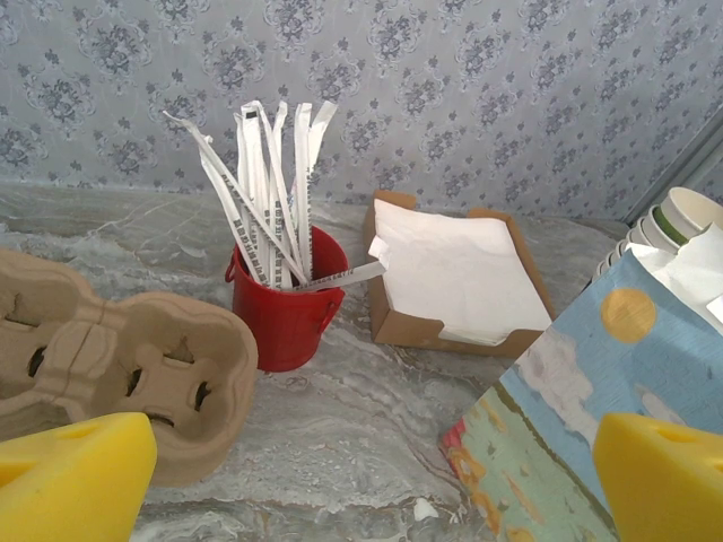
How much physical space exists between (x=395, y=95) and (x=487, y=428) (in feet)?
1.353

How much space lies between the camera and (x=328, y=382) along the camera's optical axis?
43.9 centimetres

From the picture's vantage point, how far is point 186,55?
471 millimetres

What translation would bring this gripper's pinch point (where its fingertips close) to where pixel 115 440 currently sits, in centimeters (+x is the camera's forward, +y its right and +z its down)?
(-1.2, -4.8, -0.4)

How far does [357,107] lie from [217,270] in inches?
10.57

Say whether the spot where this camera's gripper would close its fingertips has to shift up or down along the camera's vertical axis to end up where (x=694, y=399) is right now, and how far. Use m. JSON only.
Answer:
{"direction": "down", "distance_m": 0.029}

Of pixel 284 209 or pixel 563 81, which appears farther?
pixel 563 81

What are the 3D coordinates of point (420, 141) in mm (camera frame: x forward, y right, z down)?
(626, 76, -184)

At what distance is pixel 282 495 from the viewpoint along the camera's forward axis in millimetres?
357

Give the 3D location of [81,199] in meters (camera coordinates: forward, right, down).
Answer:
(0.516, -0.335, -0.085)

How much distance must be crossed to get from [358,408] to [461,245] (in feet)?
0.862

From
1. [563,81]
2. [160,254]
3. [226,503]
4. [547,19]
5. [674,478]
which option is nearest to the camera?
[674,478]

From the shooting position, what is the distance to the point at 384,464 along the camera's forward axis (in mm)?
397

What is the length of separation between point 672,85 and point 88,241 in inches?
32.38

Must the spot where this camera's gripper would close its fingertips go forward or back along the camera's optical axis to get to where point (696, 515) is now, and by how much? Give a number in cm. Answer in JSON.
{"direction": "back", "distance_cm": 2.7}

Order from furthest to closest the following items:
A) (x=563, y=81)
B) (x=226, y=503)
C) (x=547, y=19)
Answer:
(x=563, y=81)
(x=547, y=19)
(x=226, y=503)

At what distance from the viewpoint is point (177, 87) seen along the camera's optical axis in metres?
0.492

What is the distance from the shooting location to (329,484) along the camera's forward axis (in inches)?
14.67

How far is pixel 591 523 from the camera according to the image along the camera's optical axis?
0.954ft

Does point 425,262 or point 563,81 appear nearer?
point 425,262

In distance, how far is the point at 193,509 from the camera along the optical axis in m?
0.333

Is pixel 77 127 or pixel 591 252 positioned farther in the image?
pixel 591 252

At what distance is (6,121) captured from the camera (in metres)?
0.475

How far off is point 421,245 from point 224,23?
33.1 cm

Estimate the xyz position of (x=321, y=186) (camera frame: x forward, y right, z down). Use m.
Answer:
(0.643, -0.066, -0.123)

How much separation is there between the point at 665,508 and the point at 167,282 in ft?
1.558

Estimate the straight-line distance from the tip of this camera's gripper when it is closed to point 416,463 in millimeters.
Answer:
346
